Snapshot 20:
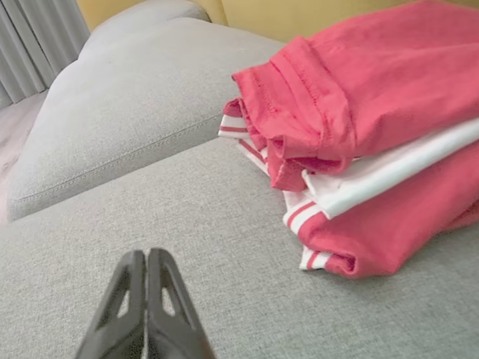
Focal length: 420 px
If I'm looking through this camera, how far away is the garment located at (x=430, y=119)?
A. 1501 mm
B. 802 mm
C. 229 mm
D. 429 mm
C. 229 mm

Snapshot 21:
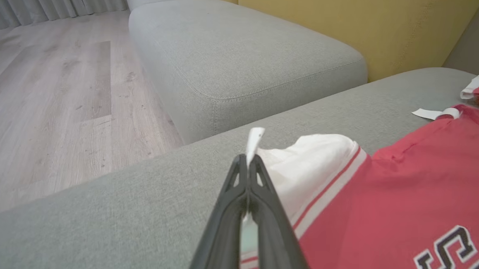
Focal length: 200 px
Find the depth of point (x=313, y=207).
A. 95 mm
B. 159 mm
B. 159 mm

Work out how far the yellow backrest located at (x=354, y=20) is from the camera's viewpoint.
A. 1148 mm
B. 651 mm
B. 651 mm

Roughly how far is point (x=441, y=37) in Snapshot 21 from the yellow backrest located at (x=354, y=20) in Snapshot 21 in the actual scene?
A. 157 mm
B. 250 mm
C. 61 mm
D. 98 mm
B. 250 mm

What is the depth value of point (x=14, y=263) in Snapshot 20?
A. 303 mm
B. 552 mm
A. 303 mm

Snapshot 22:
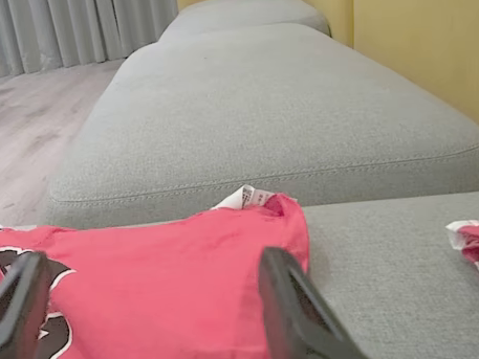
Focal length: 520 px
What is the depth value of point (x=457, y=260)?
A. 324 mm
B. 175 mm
A. 324 mm

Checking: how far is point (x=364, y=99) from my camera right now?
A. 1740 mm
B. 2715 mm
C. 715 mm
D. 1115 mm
C. 715 mm

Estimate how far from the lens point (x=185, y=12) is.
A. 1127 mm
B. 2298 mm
B. 2298 mm

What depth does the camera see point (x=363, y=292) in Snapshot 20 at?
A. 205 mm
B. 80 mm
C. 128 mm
A. 205 mm

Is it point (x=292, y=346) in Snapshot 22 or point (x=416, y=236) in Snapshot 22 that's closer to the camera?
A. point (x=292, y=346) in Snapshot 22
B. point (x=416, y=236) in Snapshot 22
A. point (x=292, y=346) in Snapshot 22

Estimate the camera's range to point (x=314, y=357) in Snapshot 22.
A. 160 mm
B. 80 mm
B. 80 mm

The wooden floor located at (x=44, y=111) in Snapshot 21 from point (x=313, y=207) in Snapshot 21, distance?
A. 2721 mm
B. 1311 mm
B. 1311 mm

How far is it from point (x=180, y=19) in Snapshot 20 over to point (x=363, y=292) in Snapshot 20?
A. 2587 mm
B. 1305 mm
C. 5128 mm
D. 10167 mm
B. 1305 mm

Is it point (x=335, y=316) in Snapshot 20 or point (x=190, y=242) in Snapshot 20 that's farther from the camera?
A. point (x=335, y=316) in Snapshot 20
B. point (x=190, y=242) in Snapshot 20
B. point (x=190, y=242) in Snapshot 20

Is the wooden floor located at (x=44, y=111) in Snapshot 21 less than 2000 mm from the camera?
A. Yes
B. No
A. Yes

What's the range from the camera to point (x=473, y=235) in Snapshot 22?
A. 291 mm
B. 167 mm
A. 291 mm

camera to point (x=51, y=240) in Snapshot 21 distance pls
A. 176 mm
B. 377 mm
A. 176 mm

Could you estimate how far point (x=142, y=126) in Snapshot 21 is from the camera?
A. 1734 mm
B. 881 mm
B. 881 mm

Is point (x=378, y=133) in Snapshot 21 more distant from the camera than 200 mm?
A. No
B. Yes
B. Yes

